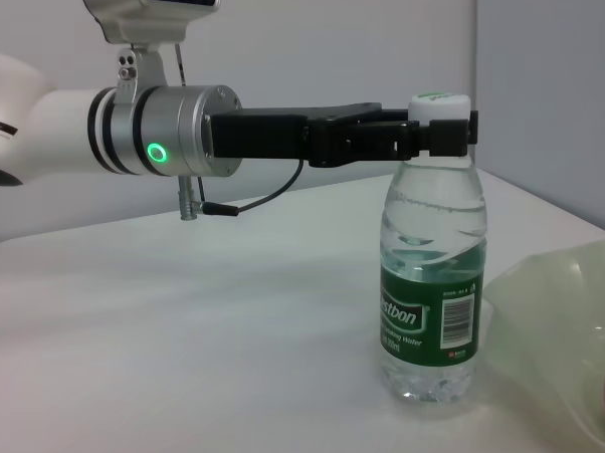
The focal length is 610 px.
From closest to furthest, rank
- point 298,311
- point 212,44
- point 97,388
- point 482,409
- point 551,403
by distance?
point 551,403 → point 482,409 → point 97,388 → point 298,311 → point 212,44

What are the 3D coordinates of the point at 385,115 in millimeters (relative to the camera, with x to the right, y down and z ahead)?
(45, -61, 335)

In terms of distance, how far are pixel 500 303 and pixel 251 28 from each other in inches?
18.00

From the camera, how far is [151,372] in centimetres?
43.1

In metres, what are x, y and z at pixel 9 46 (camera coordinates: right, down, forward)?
(-0.303, -0.186, 0.640)

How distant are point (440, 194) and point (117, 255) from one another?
1.324ft

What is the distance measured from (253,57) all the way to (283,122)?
0.41 metres

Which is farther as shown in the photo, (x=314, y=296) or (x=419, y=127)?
(x=314, y=296)

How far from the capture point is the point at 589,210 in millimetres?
614

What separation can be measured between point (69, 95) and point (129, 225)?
0.33 m

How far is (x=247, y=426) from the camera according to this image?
14.59 inches

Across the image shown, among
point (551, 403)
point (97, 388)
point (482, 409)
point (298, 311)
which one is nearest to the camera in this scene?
point (551, 403)

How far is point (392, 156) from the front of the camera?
0.31 metres

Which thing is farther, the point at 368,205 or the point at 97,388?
the point at 368,205

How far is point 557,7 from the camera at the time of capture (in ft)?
1.99

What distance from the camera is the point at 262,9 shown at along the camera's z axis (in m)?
0.69

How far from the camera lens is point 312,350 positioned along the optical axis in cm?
43.9

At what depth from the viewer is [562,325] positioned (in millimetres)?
405

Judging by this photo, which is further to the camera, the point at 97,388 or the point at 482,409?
the point at 97,388

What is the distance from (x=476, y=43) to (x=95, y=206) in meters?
0.50

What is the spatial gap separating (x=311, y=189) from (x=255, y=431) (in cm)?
43.6

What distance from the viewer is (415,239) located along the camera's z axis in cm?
32.2

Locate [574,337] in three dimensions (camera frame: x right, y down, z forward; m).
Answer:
(0.180, 0.074, 0.404)
